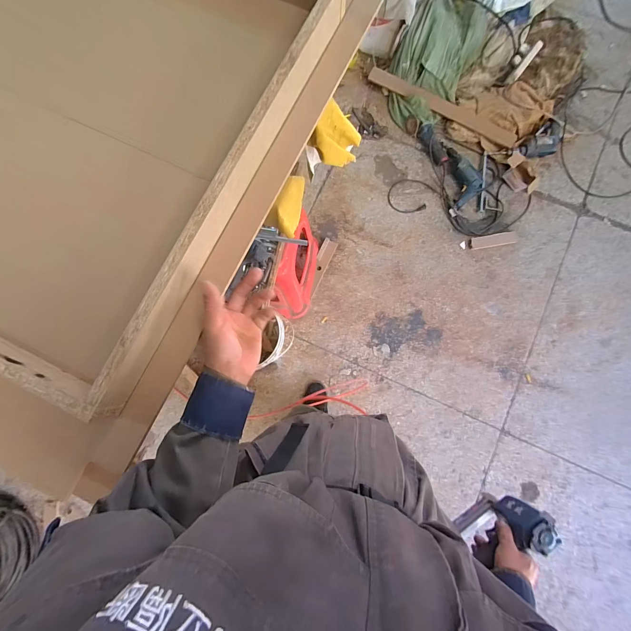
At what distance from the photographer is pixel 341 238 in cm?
156.9

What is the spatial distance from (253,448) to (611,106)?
8.143 ft

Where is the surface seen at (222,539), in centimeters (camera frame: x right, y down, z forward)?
(-5.8, 13.9, 19.4)

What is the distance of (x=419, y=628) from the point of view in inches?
7.27

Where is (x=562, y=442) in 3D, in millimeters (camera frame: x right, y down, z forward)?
(1129, 579, 1424)

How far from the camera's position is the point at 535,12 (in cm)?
152.9

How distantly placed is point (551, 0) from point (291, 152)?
2.022 meters

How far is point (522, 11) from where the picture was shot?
1.536 m

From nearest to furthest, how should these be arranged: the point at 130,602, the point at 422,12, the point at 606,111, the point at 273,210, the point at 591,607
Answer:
the point at 130,602, the point at 273,210, the point at 591,607, the point at 422,12, the point at 606,111

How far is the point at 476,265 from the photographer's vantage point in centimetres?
154.7

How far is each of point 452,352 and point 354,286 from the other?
562mm

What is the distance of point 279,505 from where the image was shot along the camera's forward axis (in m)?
0.226

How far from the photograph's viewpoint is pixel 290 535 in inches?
8.69

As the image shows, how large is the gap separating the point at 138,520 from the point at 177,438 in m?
0.103

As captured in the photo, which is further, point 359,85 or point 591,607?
point 359,85

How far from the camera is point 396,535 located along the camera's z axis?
0.860 feet

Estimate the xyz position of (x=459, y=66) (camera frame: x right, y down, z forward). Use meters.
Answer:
(0.709, -1.224, 1.536)

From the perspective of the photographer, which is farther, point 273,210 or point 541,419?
point 541,419

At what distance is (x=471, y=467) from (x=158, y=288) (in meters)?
1.527

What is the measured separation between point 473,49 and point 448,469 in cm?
201.9

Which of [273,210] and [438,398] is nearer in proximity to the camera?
[273,210]

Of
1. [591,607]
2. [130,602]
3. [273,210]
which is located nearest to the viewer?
[130,602]

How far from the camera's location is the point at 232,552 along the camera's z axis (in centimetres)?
19.1
